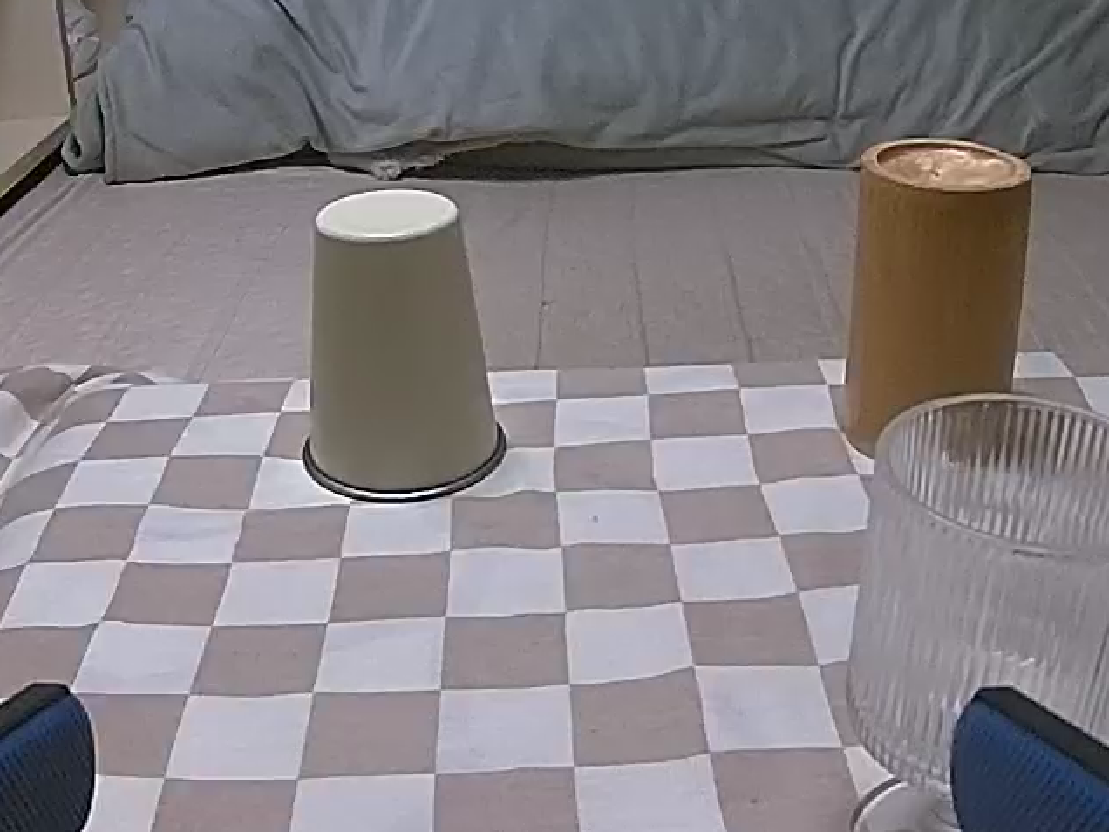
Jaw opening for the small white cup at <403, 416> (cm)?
approx. 6.6 centimetres
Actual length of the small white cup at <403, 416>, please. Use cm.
approx. 12.1 centimetres
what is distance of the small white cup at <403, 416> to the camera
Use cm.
approx. 50.4 centimetres
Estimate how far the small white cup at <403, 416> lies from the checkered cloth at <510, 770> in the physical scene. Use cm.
approx. 17.3 centimetres
